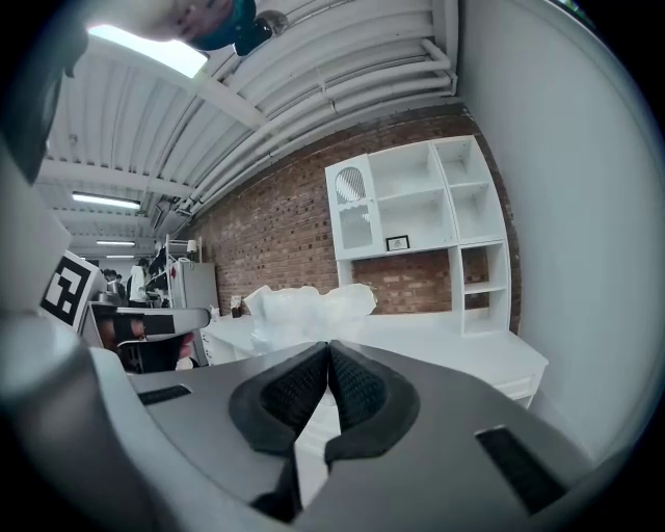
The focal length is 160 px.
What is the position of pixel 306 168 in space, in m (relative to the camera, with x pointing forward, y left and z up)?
(1.398, 0.254, 0.930)

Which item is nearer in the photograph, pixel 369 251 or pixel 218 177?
pixel 369 251

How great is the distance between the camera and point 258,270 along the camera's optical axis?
1676 millimetres

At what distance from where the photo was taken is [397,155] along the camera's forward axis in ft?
2.728

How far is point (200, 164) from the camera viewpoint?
5.339 ft

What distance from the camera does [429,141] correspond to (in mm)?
693

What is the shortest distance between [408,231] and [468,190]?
44.3cm

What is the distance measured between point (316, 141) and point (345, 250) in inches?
49.49

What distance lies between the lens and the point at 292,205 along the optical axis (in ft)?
4.796

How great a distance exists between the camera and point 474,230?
2.610 feet

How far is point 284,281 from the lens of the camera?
59.73 inches

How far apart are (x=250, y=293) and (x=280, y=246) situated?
72.3cm

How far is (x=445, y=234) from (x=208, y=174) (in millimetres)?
3057

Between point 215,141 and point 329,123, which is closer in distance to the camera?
point 329,123

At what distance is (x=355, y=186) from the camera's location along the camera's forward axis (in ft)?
2.907

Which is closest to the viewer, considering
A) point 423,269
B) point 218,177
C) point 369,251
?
point 369,251

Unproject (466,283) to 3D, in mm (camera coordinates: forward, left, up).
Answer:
(870, -907, -133)

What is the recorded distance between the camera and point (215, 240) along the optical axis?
2.111 metres

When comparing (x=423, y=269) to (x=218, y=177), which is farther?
(x=218, y=177)

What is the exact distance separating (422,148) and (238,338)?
1.838 meters

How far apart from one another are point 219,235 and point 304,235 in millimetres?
1585

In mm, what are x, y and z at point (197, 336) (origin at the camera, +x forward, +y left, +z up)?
(1595, 1771, -963)

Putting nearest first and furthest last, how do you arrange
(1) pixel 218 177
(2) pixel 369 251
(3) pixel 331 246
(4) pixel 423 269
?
1. (2) pixel 369 251
2. (4) pixel 423 269
3. (3) pixel 331 246
4. (1) pixel 218 177
